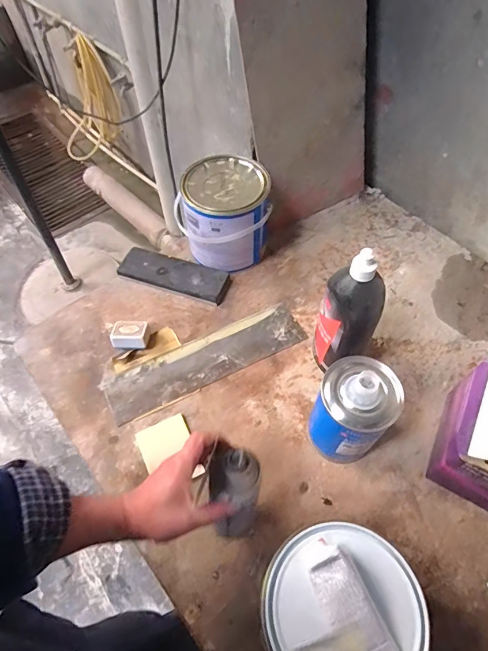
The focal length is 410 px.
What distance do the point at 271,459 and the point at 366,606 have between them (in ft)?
0.821

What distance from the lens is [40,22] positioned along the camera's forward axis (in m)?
1.693

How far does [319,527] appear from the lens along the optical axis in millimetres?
432

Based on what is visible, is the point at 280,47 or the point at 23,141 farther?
the point at 23,141

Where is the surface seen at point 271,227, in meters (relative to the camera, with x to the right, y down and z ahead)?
(0.057, -0.202, 0.849)

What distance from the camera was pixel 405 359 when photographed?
0.690 m

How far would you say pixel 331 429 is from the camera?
558 millimetres

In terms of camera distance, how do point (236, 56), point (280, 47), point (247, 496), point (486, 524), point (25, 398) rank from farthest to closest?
point (25, 398), point (236, 56), point (280, 47), point (486, 524), point (247, 496)

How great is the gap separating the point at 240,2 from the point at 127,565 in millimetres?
1308

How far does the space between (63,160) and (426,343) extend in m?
1.996

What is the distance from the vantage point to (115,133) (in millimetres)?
1785

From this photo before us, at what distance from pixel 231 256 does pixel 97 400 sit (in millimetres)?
337

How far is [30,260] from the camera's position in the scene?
5.596 ft

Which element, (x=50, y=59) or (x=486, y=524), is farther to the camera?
(x=50, y=59)

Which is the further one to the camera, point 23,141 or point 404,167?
point 23,141

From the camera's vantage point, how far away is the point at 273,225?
85.0cm

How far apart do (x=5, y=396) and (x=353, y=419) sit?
51.74 inches

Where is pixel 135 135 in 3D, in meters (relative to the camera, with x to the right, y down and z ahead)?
(-0.472, -0.823, 1.796)

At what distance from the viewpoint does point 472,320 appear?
72.4 centimetres

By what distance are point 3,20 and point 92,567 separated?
7.893 ft

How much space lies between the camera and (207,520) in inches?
16.69

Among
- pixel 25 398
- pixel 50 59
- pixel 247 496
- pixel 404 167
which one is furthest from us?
pixel 50 59

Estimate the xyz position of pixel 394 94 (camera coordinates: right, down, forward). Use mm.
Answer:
(290, -446, 798)
